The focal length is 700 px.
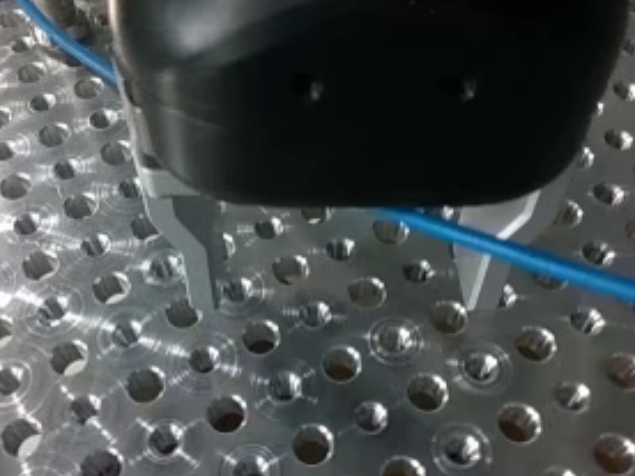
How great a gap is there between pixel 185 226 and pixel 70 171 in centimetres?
6.9

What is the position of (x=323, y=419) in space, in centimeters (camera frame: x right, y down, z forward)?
(0.1, 4.0, 15.3)

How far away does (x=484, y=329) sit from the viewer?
0.544 feet

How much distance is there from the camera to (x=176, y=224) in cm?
14.2

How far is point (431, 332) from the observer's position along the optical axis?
0.17m

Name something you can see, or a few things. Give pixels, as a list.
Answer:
- blue cable [603,277]

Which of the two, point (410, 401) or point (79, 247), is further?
point (79, 247)

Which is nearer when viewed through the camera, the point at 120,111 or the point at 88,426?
the point at 88,426

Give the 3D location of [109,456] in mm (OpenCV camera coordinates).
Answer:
(-45, 48, 150)

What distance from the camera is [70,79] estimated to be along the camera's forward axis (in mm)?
214

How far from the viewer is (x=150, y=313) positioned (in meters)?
0.17

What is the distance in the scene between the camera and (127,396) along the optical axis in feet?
0.51

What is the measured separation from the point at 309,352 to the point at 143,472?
0.04 metres

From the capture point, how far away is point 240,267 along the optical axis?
0.577 feet

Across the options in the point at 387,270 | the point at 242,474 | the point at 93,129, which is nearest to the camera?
the point at 242,474

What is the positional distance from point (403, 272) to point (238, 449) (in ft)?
0.20

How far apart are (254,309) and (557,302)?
0.07 meters

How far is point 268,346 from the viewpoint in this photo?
170 millimetres
